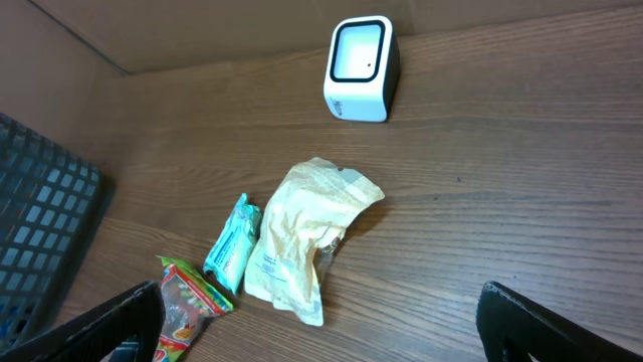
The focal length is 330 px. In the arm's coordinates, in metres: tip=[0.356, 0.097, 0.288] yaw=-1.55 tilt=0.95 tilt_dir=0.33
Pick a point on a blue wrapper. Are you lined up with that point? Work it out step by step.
Blue wrapper: pixel (226, 260)
Spot straight below the gripper: (431, 326)
Offset right in the image ≈ -0.257 m
Offset up in the image ≈ 0.084 m
Image right, in the arm's axes = (cos(yaw), sin(yaw)) = (cos(-1.55), sin(-1.55)) = (0.021, -1.000)
Image up, in the arm's axes = (-sin(yaw), cos(yaw)) = (1.000, 0.021)
Move = offset right × image right + offset up × image up = -0.257 × (0.021, -1.000) + 0.084 × (1.000, 0.021) = (0.079, 0.259) m
New position = tip + move = (0.356, 0.097) + (0.079, 0.259) = (0.435, 0.356) m
Length of the move = √(0.079² + 0.259²) = 0.271 m
Lined up (within 0.02 m)? 0.271 ≥ 0.02, so no
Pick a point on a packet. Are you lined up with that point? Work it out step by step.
Packet: pixel (325, 192)
Spot straight below the gripper: (431, 326)
Offset right in the image ≈ -0.099 m
Offset up in the image ≈ 0.149 m
Image right, in the arm's axes = (cos(yaw), sin(yaw)) = (cos(-1.55), sin(-1.55)) = (0.021, -1.000)
Image up, in the arm's axes = (-sin(yaw), cos(yaw)) = (1.000, 0.021)
Move = offset right × image right + offset up × image up = -0.099 × (0.021, -1.000) + 0.149 × (1.000, 0.021) = (0.147, 0.102) m
New position = tip + move = (0.356, 0.097) + (0.147, 0.102) = (0.503, 0.199) m
Length of the move = √(0.147² + 0.102²) = 0.179 m
Lined up (within 0.02 m)? 0.179 ≥ 0.02, so no
